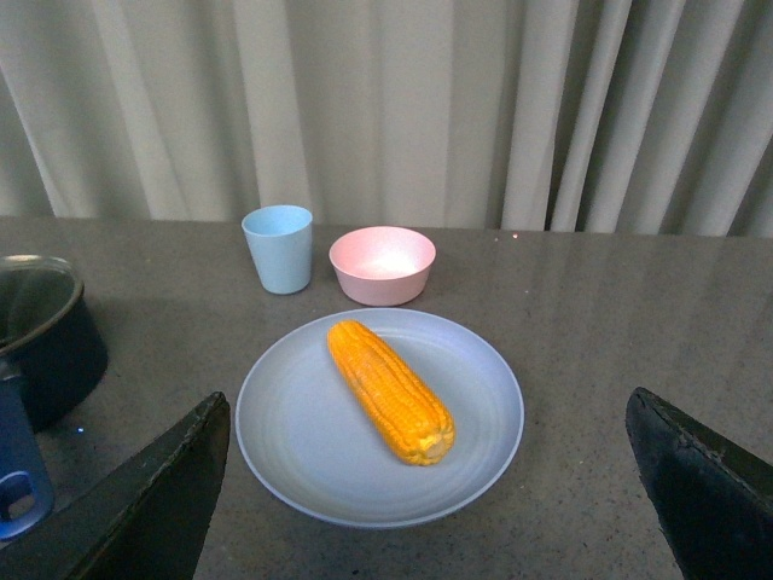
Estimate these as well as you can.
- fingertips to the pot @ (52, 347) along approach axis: 0.234 meters.
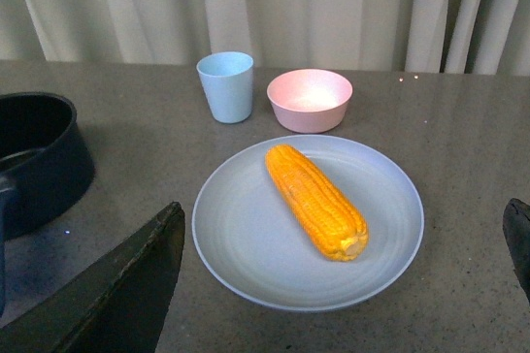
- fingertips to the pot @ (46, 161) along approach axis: 0.237 meters.
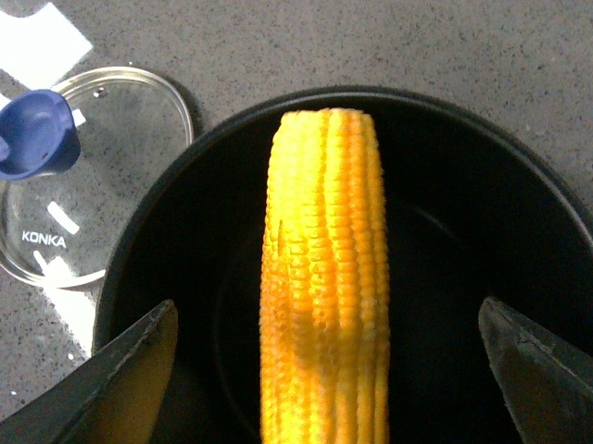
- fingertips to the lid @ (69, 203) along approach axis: 0.150 meters.
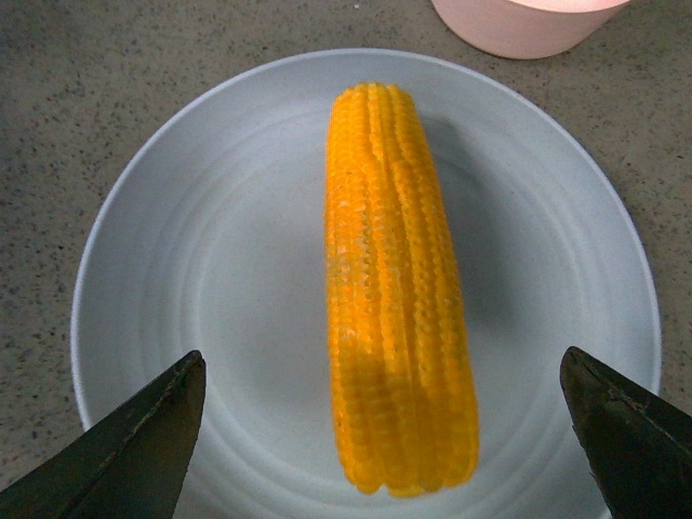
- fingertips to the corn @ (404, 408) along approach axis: 0.015 meters.
